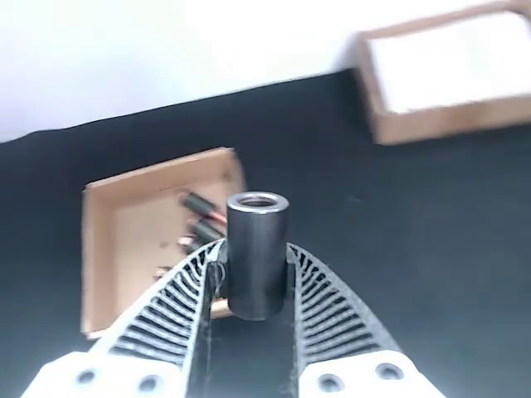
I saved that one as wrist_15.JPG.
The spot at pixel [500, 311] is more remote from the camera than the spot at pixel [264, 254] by 19.7 centimetres.
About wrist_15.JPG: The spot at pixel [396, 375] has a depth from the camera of 7.9 centimetres.
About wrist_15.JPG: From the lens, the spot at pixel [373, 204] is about 37.7 centimetres away.
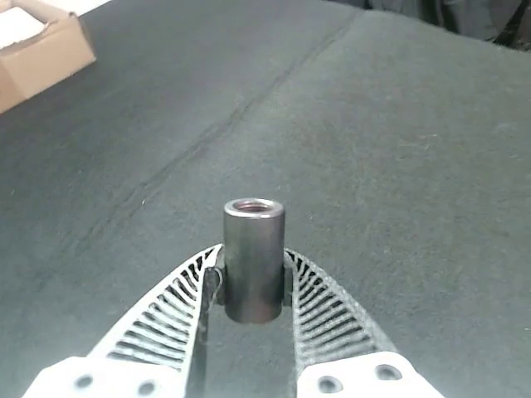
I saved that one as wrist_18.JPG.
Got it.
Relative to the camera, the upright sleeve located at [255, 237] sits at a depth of 11.5 centimetres.
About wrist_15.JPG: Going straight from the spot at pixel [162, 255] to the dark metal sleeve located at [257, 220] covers 30.1 centimetres.
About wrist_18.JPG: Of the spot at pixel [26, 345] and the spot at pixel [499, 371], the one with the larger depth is the spot at pixel [26, 345].
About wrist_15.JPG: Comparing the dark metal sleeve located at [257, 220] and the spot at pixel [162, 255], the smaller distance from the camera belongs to the dark metal sleeve located at [257, 220].
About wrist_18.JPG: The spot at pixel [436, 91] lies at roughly 34.9 centimetres from the camera.
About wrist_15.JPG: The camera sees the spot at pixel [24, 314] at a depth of 39.7 centimetres.
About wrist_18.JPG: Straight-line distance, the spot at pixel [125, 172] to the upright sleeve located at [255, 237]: 24.0 centimetres.
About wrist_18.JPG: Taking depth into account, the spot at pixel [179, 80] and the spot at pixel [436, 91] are 25.6 centimetres apart.
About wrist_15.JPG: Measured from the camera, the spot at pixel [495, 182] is 36.2 centimetres away.
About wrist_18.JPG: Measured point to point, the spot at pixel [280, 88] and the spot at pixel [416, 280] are 22.6 centimetres apart.
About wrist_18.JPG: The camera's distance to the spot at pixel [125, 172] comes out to 32.2 centimetres.
